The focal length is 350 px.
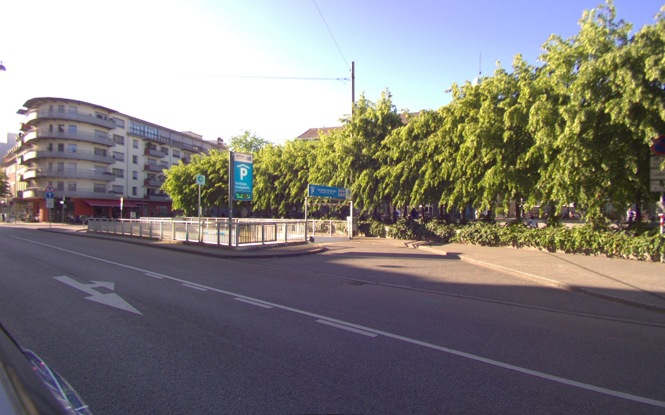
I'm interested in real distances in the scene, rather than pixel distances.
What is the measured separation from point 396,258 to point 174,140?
71.1m

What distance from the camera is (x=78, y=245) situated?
17126 mm

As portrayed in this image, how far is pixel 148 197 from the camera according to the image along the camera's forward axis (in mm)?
64220

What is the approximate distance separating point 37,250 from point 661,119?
2229 cm

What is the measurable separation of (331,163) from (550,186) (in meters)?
13.3

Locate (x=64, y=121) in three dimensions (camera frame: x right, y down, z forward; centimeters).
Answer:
(-3885, -1225, 5113)

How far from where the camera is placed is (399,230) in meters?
18.6

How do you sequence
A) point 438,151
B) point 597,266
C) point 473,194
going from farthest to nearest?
point 438,151 → point 473,194 → point 597,266

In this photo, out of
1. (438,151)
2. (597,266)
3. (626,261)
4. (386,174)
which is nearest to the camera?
(597,266)

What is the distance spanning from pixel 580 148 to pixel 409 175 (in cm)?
749

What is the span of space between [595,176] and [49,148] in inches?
2589

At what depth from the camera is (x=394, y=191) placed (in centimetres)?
1765

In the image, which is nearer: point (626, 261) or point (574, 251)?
point (626, 261)

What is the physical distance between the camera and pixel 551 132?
11.3m

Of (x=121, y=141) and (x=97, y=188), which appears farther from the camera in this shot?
(x=121, y=141)

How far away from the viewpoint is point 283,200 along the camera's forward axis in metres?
28.6

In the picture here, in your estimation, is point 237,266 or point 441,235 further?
point 441,235

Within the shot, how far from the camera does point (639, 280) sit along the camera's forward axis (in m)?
7.60

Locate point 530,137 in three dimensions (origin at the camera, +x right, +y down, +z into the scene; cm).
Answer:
(769, -255, 1306)

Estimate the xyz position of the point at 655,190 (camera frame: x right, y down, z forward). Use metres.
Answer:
(9.60, -0.46, 10.12)

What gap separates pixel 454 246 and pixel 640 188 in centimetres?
667

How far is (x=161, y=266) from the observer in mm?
10166

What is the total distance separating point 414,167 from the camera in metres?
17.6
